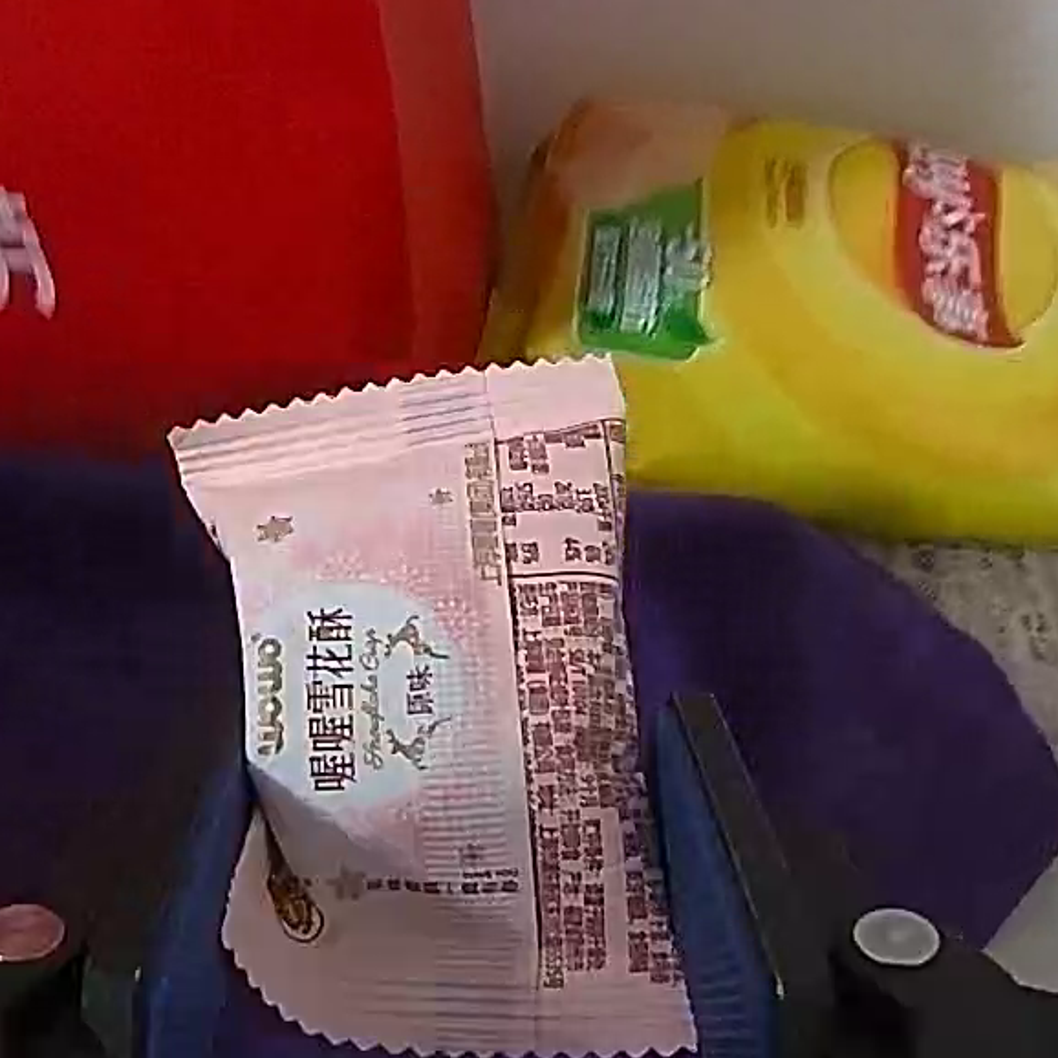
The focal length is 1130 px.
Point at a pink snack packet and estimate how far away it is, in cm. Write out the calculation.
Position in the image: (451, 864)
Opposite edges: (247, 746), (634, 703)
Apparent size = √((634 - 247)² + (746 - 703)²) = 389 px
True size ≈ 3.9 cm
Depth = focal length · true size / apparent size = 1130 · 3.9 / 389 = 11.3 cm
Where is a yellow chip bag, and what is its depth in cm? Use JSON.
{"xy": [848, 326], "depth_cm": 22.6}
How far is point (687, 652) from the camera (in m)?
0.200
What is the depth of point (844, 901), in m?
0.080
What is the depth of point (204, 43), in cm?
15.4
